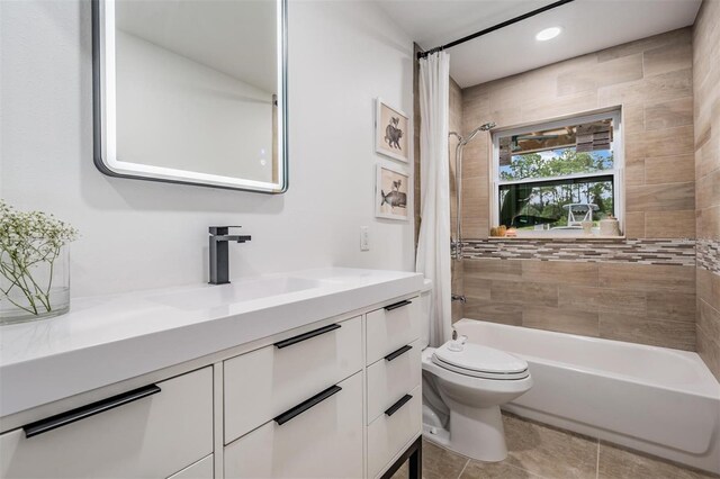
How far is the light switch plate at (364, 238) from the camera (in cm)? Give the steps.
Opposite edges: (364, 226), (364, 251)
Actual size ≈ 14.2 cm
Size in the image = 251 − 226 = 25 px
Focal length ≈ 340 px
Depth = focal length × actual size / size in the image = 340 × 14.2 / 25 = 193.1 cm
